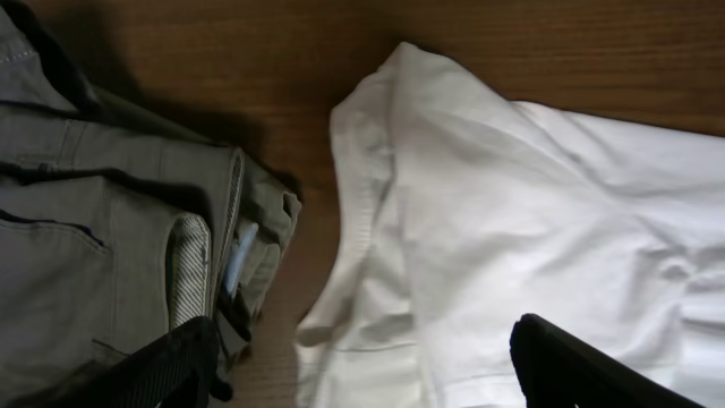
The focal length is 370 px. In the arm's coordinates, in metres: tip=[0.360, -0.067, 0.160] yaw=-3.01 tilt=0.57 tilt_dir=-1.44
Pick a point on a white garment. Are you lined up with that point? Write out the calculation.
White garment: at (529, 209)
Spot straight below the gripper: (363, 277)
Gap right in the image: about 0.117 m
Gap up in the image: about 0.049 m
Image right, in the arm's axes = (cos(yaw), sin(yaw)) = (cos(-3.01), sin(-3.01)) = (-0.991, -0.131)
Image up, in the arm's axes = (-sin(yaw), cos(yaw)) = (0.131, -0.991)
Move = gap right * image right + gap up * image up = 0.117 * (-0.991, -0.131) + 0.049 * (0.131, -0.991) = (-0.110, -0.064) m
New position = tip + move = (0.360, -0.067) + (-0.110, -0.064) = (0.250, -0.131) m
Length of the move = sqrt((-0.110)^2 + (-0.064)^2) = 0.127 m
Lined up (within 0.02 m)? 0.127 >= 0.02, so no
